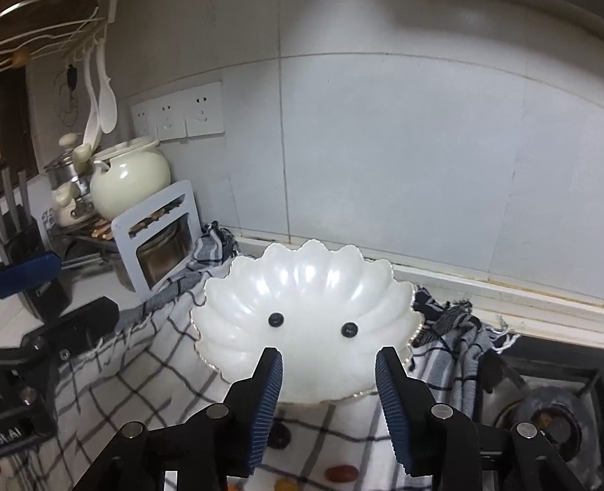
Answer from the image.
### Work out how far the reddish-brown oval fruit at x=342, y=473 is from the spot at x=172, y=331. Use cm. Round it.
31cm

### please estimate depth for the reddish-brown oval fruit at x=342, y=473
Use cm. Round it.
22cm

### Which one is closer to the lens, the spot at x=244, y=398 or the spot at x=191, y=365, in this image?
The spot at x=244, y=398

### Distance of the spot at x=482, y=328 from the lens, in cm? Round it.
35cm

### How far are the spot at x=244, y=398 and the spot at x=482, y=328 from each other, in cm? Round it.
39cm

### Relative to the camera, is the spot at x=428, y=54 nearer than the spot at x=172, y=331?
Yes

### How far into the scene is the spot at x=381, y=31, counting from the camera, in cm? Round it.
30cm

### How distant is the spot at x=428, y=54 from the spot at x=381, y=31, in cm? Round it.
7cm

